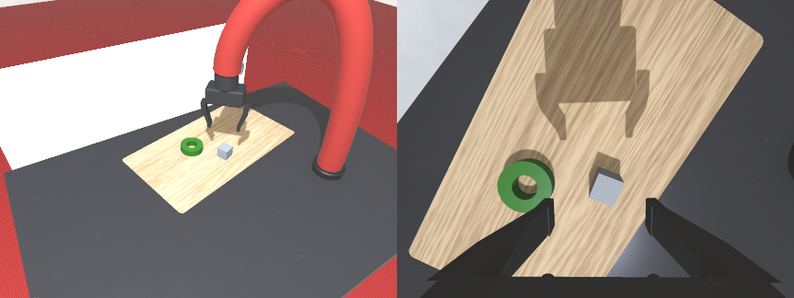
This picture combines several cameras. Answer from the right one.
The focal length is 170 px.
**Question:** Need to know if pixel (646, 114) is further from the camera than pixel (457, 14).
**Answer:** no

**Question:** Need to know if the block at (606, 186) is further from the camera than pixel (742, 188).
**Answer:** no

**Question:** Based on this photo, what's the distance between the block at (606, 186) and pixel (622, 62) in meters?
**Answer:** around 0.153 m

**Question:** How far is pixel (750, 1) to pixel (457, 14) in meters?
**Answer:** around 0.619 m

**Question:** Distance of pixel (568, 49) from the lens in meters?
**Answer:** around 0.212 m

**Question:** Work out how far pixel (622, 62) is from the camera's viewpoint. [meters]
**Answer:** around 0.215 m

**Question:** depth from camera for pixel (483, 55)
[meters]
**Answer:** around 0.212 m

